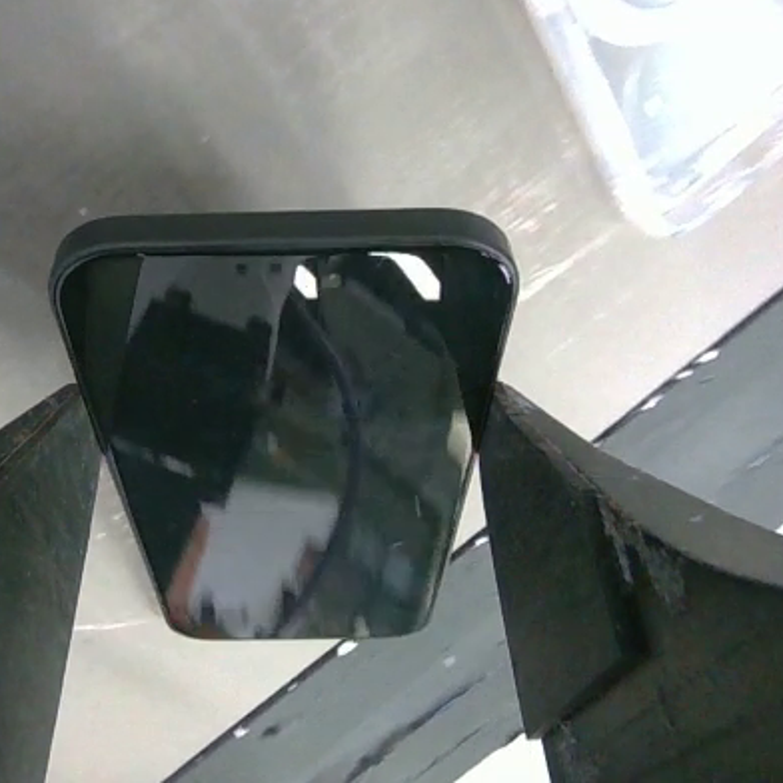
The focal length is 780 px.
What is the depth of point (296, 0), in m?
0.148
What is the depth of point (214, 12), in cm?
14.4
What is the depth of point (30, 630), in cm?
10.7
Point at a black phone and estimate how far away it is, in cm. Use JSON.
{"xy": [284, 372], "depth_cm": 13.0}
